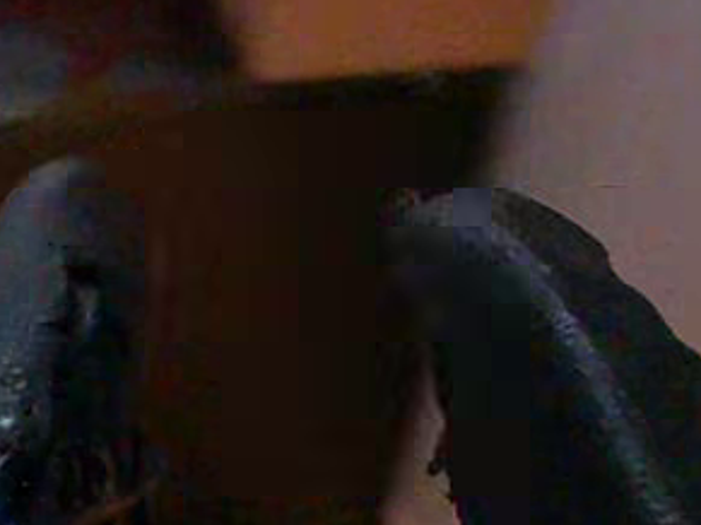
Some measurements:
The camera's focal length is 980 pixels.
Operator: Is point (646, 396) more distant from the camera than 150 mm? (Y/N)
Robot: N
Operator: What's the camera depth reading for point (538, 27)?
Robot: 501 mm
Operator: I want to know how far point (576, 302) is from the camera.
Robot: 76 mm
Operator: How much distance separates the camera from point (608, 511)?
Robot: 69 mm
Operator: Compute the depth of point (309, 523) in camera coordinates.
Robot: 841 mm
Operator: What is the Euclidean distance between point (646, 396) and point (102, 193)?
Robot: 48 mm
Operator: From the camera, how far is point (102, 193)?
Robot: 87 mm
